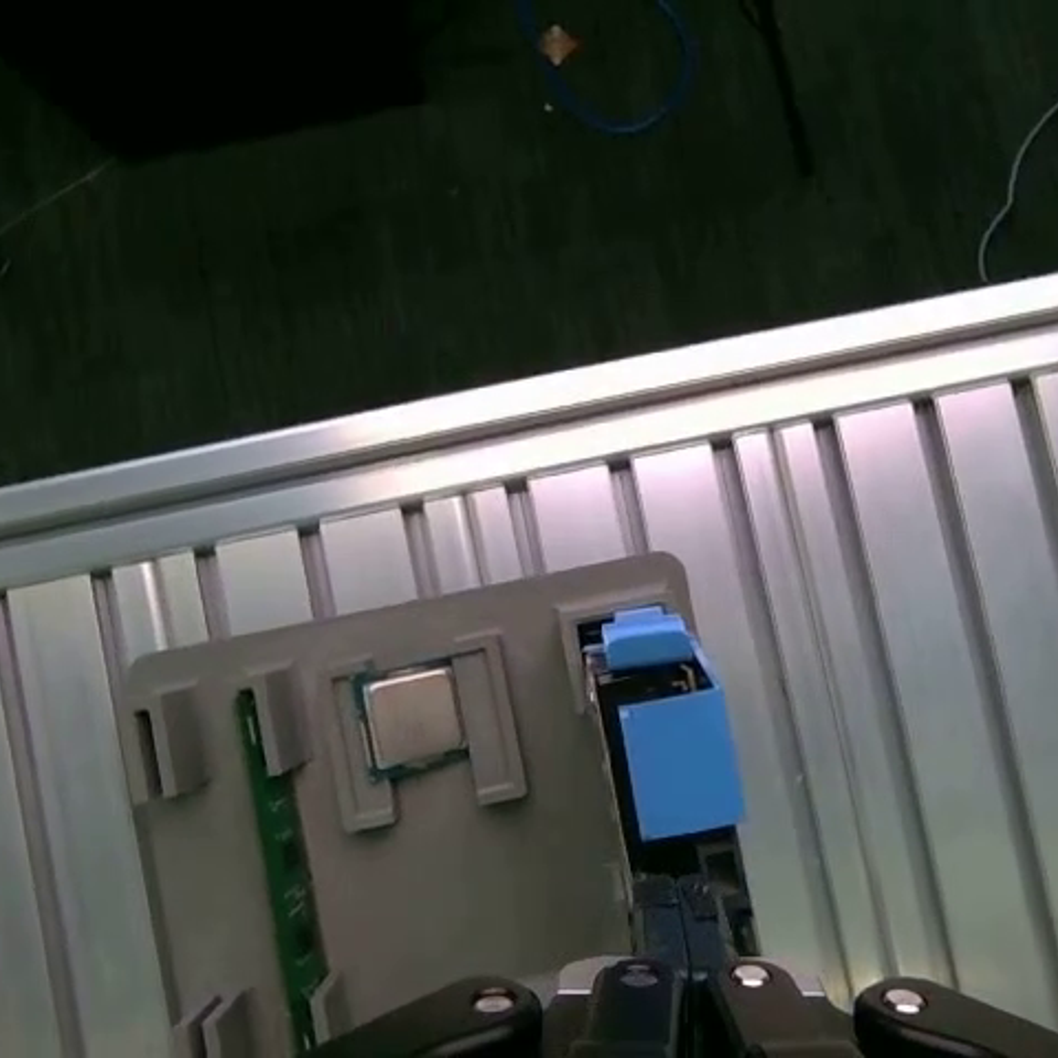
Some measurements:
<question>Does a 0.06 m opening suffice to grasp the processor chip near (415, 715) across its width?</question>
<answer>Yes</answer>
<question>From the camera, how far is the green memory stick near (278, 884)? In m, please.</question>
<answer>0.289 m</answer>
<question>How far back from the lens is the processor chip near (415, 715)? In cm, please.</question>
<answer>30.6 cm</answer>
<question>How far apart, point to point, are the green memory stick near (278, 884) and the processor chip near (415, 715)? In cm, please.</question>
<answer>7.0 cm</answer>
